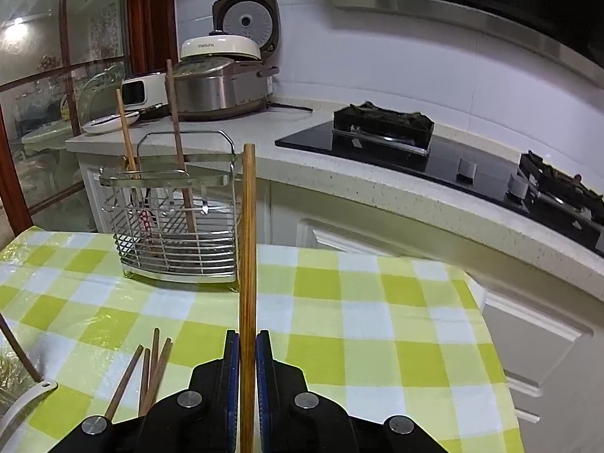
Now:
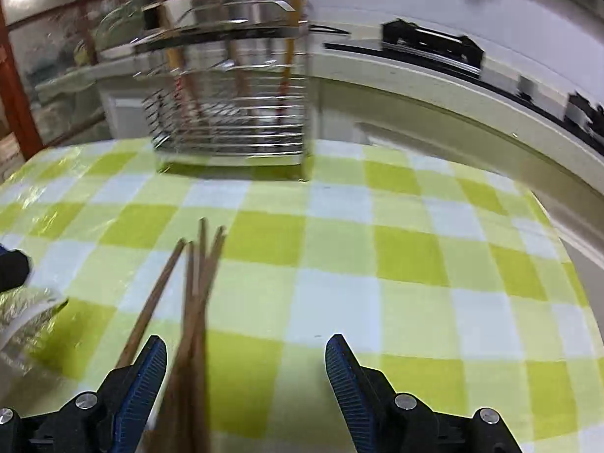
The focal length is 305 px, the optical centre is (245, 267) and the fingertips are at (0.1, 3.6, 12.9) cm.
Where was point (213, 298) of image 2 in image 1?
[160, 393]
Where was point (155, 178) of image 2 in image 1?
[122, 283]
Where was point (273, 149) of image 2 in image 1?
[212, 271]
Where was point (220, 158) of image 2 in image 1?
[170, 275]
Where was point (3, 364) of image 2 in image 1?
[11, 429]
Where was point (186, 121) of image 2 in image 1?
[145, 246]
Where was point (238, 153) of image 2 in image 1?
[184, 273]
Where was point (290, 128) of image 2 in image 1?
[225, 255]
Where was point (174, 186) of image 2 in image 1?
[136, 293]
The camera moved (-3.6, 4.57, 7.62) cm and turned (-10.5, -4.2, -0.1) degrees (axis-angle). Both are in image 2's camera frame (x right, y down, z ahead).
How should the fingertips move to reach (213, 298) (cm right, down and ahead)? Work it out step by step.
Match in image 1: (160, 393)
Lens distortion: too large to triangulate
Depth ≈ 19.3 cm
Right of the camera = (x − centre x) × depth ÷ focal length = (213 − 245) × 19.3 ÷ 305 = -2.0 cm
Down from the camera = (y − centre y) × depth ÷ focal length = (298 − 267) × 19.3 ÷ 305 = 2.0 cm
Offset = (right, down, depth) − fingertips = (-2.0, 2.0, 19.3) − (0.1, 3.6, 12.9) = (-2.1, -1.6, 6.4) cm
If I closed now, would that point be between the fingertips? no
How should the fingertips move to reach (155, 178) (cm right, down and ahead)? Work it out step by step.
Match in image 1: (122, 283)
Lens distortion: too large to triangulate
Depth ≈ 30.6 cm
Right of the camera ≈ -9.6 cm
Down from the camera ≈ -9.5 cm
Offset = (right, down, depth) − fingertips = (-9.6, -9.5, 30.6) − (0.1, 3.6, 12.9) = (-9.7, -13.1, 17.7) cm
If I closed now, would that point be between the fingertips? no
